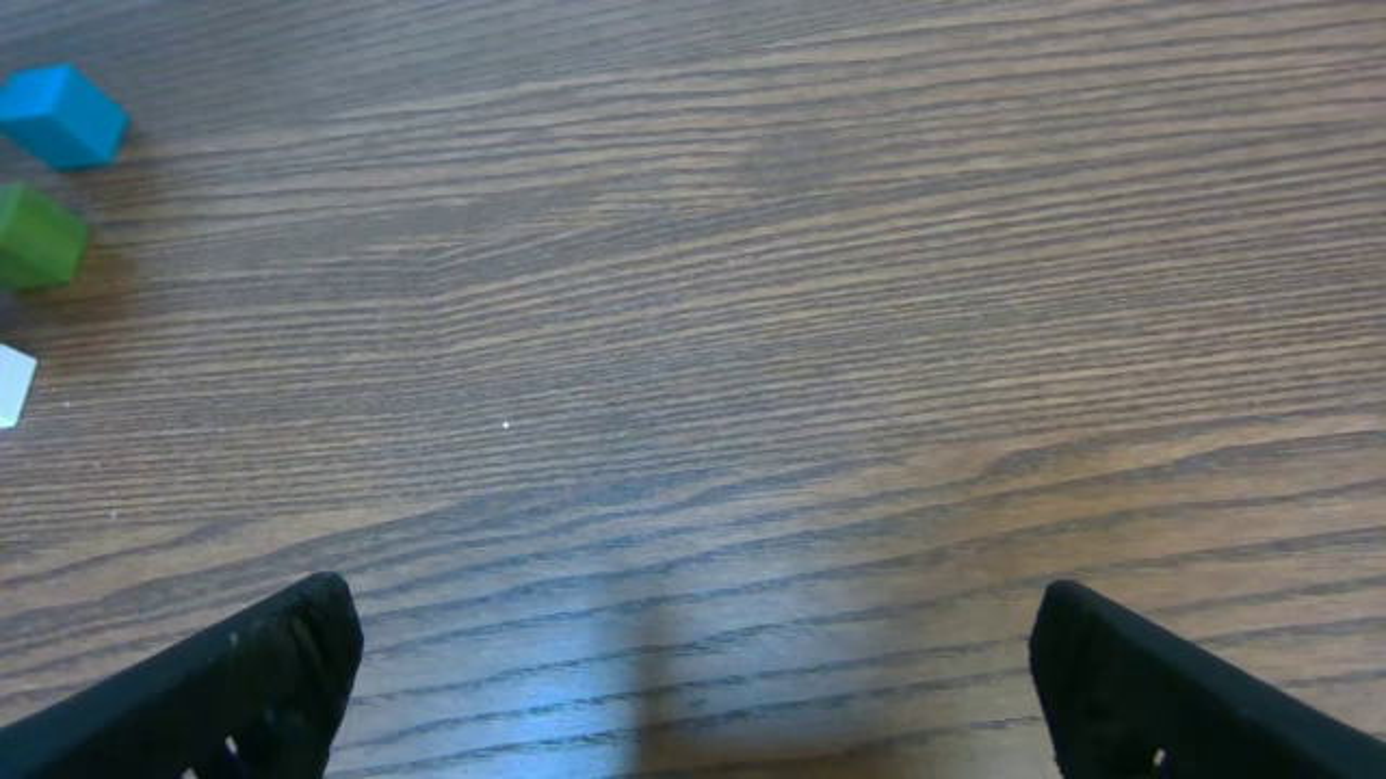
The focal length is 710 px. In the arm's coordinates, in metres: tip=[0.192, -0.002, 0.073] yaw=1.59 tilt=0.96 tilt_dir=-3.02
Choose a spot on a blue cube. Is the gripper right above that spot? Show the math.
Blue cube: at (59, 117)
Going straight down, the gripper lands at: (739, 673)
Offset right in the picture ≈ -0.260 m
Offset up in the picture ≈ 0.195 m
Picture right, in the arm's axes = (cos(yaw), sin(yaw)) = (cos(1.59), sin(1.59)) = (-0.019, 1.000)
Picture up, in the arm's axes = (-sin(yaw), cos(yaw)) = (-1.000, -0.019)
Move = offset right * picture right + offset up * picture up = -0.260 * (-0.019, 1.000) + 0.195 * (-1.000, -0.019) = (-0.190, -0.264) m
Goal = tip + move = (0.192, -0.002) + (-0.190, -0.264) = (0.002, -0.266) m
Distance to move = sqrt((-0.190)^2 + (-0.264)^2) = 0.325 m
Lined up (within 0.02 m)? 0.325 >= 0.02, so no
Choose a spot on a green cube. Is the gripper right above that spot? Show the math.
Green cube: at (40, 230)
Going straight down, the gripper lands at: (739, 673)
Offset right in the picture ≈ -0.249 m
Offset up in the picture ≈ 0.143 m
Picture right, in the arm's axes = (cos(yaw), sin(yaw)) = (cos(1.59), sin(1.59)) = (-0.019, 1.000)
Picture up, in the arm's axes = (-sin(yaw), cos(yaw)) = (-1.000, -0.019)
Move = offset right * picture right + offset up * picture up = -0.249 * (-0.019, 1.000) + 0.143 * (-1.000, -0.019) = (-0.138, -0.252) m
Goal = tip + move = (0.192, -0.002) + (-0.138, -0.252) = (0.054, -0.254) m
Distance to move = sqrt((-0.138)^2 + (-0.252)^2) = 0.287 m
Lined up (within 0.02 m)? 0.287 >= 0.02, so no
